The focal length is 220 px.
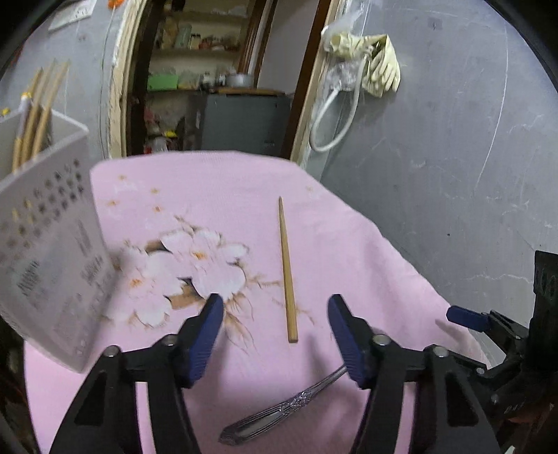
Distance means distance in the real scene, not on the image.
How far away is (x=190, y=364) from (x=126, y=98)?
0.765m

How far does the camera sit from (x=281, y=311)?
0.182 m

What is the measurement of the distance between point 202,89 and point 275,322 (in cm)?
144.1

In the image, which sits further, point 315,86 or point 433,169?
point 315,86

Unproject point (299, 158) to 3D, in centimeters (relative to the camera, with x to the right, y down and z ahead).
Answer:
(9.9, -35.8, 85.7)

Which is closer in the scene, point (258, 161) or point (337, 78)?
point (258, 161)

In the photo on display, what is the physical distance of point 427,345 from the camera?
0.555ft

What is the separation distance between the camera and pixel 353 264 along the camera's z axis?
250mm

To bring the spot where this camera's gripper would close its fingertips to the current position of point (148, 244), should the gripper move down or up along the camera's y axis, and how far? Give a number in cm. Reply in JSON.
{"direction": "up", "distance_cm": 3.3}

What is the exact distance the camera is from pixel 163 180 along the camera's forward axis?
0.962 ft

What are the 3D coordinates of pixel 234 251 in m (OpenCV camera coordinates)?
(-0.043, 0.009, 0.224)

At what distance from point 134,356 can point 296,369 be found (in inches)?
4.63

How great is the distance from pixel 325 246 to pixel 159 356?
0.231 m

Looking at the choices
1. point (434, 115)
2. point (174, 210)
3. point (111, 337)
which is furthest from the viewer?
point (434, 115)

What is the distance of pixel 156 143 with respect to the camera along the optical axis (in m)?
1.299

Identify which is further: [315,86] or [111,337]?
[315,86]

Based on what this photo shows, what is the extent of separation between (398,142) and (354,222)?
469 mm

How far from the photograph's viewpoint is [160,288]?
16.8 cm

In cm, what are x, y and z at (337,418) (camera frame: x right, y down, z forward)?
(4.5, 12.8, 11.4)

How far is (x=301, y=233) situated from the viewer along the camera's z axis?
0.906 feet

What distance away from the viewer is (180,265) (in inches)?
7.59

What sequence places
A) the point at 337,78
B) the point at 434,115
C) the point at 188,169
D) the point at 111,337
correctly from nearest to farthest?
the point at 111,337
the point at 188,169
the point at 434,115
the point at 337,78

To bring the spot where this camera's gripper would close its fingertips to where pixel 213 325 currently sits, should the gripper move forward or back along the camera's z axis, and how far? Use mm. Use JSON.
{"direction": "back", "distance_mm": 28}

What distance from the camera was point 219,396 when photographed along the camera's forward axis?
11.5 centimetres

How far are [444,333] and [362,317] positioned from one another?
122mm

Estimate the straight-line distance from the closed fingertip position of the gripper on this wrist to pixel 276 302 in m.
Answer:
0.060

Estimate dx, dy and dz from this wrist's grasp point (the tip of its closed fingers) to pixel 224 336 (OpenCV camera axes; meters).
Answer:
(-0.040, 0.037, 0.021)
